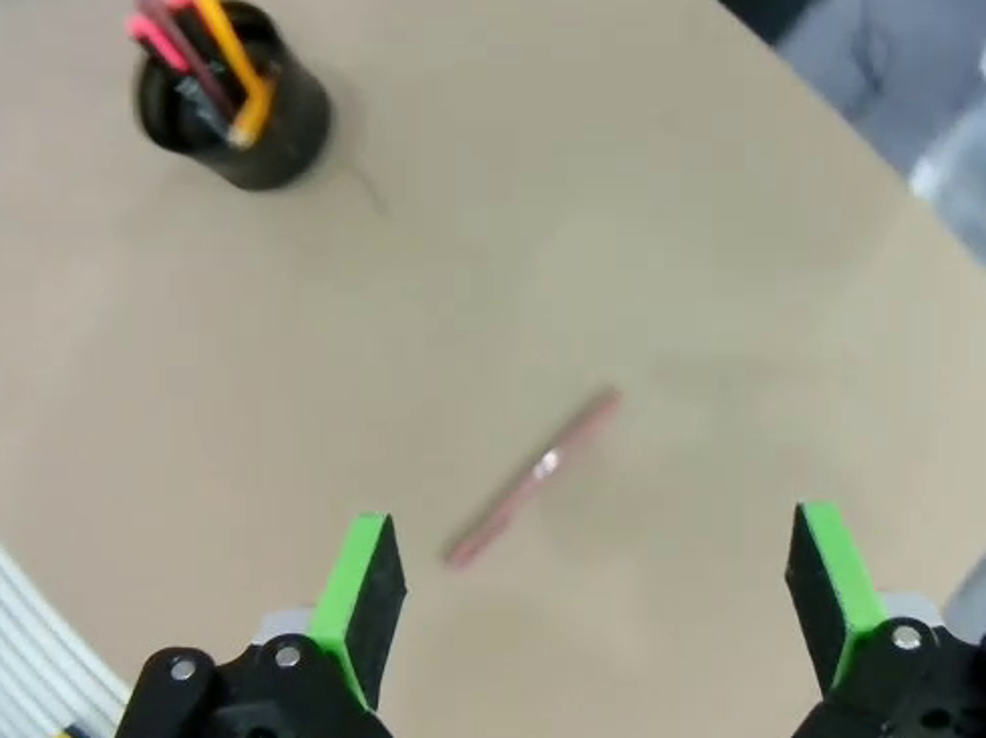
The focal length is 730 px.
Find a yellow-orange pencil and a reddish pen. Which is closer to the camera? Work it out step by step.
Yellow-orange pencil: at (254, 109), depth ~ 30.6 cm
Reddish pen: at (487, 527), depth ~ 40.3 cm
Compare the depths: 30.6 < 40.3
Answer: yellow-orange pencil
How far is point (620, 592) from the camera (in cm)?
41.3
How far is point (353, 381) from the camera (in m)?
0.40
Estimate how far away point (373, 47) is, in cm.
40.9
